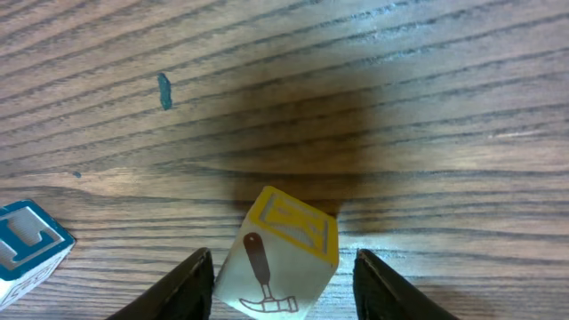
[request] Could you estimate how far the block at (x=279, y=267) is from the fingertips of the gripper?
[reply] Approx. 1.4 centimetres
